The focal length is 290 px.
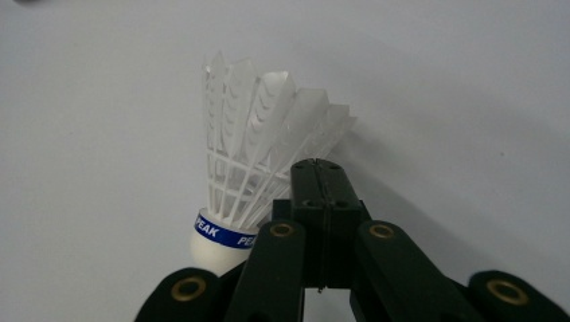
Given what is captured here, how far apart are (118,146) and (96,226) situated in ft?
0.14

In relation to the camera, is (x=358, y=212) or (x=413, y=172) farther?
(x=413, y=172)

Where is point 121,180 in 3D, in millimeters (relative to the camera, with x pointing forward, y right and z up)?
(155, -87, -11)

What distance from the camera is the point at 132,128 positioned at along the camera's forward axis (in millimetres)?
167

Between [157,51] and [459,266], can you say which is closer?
[459,266]

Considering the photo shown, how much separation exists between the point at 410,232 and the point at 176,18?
190 millimetres

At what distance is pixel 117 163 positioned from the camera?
0.525 ft

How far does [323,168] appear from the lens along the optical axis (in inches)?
3.80

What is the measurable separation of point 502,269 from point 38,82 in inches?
11.06

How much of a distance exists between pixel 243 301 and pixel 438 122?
0.387 feet

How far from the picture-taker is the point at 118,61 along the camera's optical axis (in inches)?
7.44

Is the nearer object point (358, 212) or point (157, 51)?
point (358, 212)

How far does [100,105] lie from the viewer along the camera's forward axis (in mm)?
178

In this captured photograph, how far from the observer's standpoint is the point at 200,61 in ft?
0.57

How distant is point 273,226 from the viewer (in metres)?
0.07

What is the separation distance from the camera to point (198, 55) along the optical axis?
0.18 m

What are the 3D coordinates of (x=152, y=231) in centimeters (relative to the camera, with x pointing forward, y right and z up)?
(14.1, -6.4, -3.4)
